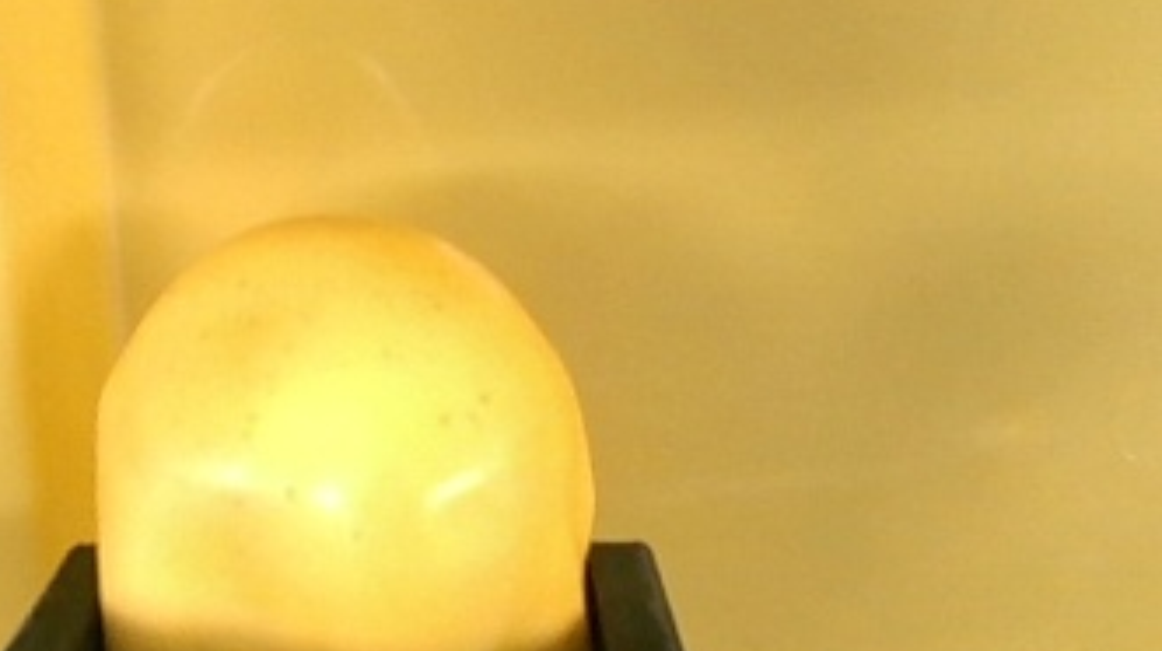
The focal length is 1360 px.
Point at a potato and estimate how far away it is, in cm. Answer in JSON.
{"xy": [348, 533], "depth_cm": 12.9}
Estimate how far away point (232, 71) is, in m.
0.189
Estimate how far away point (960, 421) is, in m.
0.225
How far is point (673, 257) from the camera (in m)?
0.208
